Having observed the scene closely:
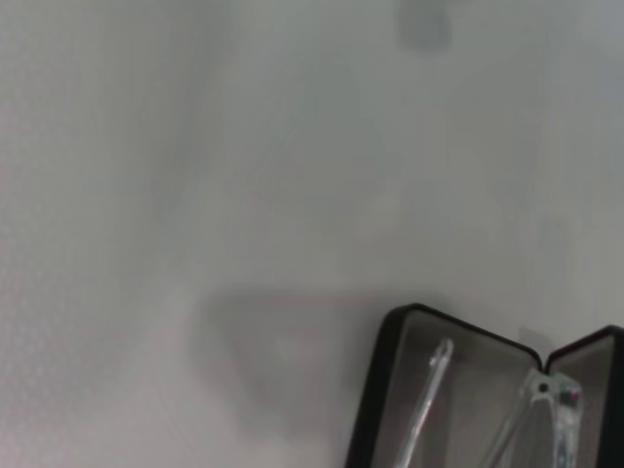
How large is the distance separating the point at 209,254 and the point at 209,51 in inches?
3.05

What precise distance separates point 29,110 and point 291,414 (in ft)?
0.46

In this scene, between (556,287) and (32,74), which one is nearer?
(32,74)

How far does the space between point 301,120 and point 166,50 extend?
0.188 feet

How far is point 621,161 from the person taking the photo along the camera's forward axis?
35.5 cm

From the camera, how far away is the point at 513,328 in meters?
0.31

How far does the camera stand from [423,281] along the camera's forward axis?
11.46 inches

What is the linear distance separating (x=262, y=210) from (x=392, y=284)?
0.06 meters

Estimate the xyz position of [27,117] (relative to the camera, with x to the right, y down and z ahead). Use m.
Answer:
(-0.094, -0.039, 0.233)

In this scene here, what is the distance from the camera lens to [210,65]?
26.5 centimetres

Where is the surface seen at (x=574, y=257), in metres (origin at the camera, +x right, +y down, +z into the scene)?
(0.123, 0.011, 0.330)

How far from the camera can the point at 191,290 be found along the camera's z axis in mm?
248

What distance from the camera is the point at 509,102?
32.8cm

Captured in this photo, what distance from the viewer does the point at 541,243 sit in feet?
1.06

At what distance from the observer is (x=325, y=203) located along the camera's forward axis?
0.28 metres

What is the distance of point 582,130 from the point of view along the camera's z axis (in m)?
0.35

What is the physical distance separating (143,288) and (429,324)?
111 millimetres

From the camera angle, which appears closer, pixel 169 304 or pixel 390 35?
pixel 169 304

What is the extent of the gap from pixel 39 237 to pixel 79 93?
0.05 metres

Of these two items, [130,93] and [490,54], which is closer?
[130,93]

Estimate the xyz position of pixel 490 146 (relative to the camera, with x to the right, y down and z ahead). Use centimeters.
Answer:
(8.1, -4.0, 31.9)
